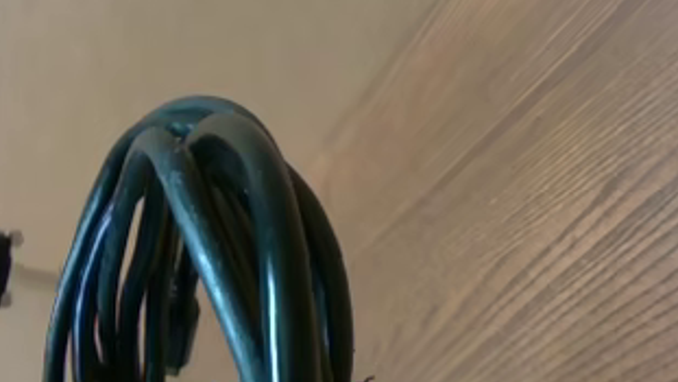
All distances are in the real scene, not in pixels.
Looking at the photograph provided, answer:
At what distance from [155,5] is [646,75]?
16.13 inches

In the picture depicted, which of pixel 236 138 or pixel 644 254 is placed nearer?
pixel 236 138

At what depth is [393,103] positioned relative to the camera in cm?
65.1

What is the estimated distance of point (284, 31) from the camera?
64.3 cm

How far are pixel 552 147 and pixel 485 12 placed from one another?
0.151 m

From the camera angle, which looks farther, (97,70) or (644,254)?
(97,70)

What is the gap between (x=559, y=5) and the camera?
46.8cm

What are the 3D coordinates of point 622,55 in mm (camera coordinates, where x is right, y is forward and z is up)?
(165, 409, 79)

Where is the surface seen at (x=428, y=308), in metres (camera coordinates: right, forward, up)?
(0.067, 0.538, -0.088)

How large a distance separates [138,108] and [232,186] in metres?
0.662

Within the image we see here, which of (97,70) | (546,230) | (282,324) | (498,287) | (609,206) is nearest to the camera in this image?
(282,324)

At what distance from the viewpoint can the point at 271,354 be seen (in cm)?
7.8

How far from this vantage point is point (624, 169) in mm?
391

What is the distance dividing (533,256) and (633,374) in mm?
102

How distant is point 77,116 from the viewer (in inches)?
28.77

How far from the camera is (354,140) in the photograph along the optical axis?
0.714 m

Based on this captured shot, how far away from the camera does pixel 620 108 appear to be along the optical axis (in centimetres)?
40.1

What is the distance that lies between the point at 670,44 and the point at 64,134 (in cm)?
60.5

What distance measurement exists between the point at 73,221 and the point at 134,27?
359 mm

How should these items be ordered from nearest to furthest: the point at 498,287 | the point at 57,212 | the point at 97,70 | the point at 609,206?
the point at 609,206, the point at 498,287, the point at 97,70, the point at 57,212

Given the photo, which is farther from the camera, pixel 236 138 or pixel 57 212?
pixel 57 212

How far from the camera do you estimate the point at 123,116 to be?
73.3cm

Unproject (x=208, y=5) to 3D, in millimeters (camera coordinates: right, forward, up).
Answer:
(-115, 613, 163)
